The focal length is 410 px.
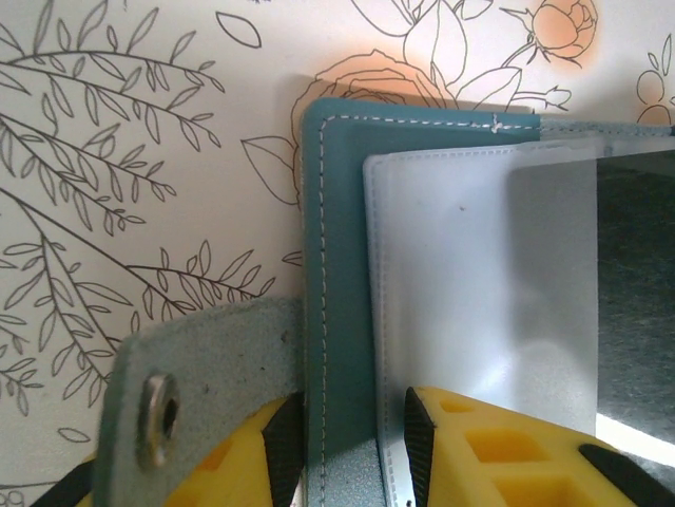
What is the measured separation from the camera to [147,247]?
3.09 inches

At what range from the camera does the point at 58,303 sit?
0.07 meters

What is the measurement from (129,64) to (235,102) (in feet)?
0.06

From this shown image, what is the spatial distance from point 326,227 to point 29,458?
2.82 inches

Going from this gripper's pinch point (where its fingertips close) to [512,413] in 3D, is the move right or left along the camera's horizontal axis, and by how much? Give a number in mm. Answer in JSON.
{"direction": "right", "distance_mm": 29}

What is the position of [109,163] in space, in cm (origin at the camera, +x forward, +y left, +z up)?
(7.5, 4.3, 1.7)

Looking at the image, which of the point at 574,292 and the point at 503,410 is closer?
the point at 503,410

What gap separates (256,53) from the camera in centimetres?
8.0

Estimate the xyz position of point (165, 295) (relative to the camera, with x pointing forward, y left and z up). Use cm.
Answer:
(8.1, 3.5, -0.8)

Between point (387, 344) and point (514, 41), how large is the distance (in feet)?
0.25

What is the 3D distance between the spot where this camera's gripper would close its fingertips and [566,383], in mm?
56

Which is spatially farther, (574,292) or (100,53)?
(574,292)

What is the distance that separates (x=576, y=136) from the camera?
3.90 inches

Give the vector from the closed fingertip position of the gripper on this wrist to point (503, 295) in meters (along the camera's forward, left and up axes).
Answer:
(0.002, -0.036, 0.025)

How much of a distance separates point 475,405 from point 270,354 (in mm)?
41

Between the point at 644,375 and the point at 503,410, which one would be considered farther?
the point at 644,375

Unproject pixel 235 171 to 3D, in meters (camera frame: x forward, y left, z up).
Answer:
(0.081, 0.021, 0.016)

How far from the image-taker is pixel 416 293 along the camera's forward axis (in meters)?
0.09

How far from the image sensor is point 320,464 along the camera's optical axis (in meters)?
0.09

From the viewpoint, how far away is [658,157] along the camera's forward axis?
0.10 m

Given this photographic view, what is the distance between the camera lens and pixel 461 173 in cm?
8.7

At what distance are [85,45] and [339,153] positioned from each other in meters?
0.05

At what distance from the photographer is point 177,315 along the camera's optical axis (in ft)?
0.27
